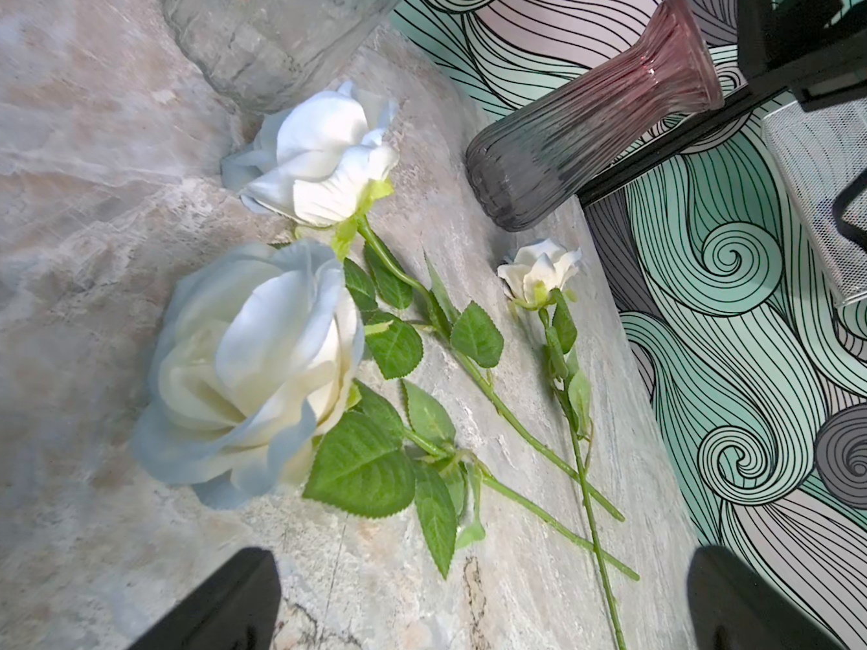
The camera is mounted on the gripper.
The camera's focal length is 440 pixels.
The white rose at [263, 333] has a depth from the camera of 13.0 centimeters.
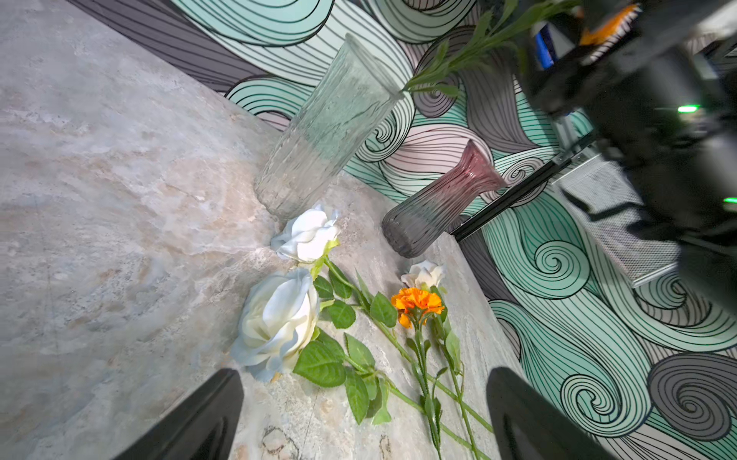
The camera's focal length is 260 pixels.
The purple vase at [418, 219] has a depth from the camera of 48.0 centimeters.
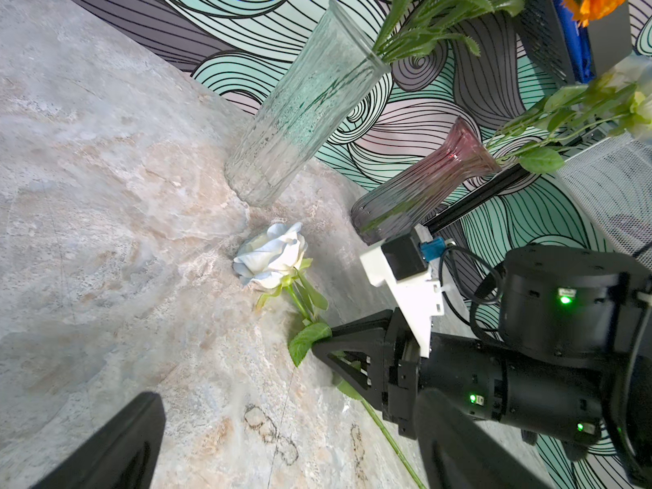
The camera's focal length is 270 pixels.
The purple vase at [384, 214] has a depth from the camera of 47.5 centimeters.
